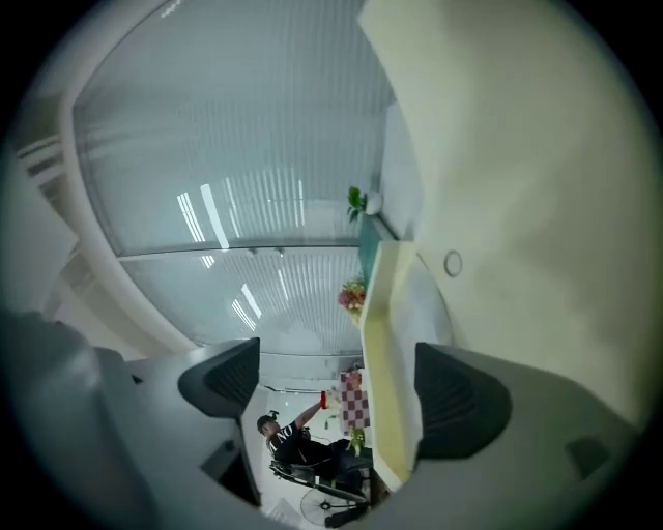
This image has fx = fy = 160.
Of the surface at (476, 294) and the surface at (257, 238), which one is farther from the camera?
The surface at (257, 238) is more distant.
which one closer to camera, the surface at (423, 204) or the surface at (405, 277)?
The surface at (423, 204) is closer to the camera.
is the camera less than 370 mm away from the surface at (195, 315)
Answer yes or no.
No
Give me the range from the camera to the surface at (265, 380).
Around 2179 mm.
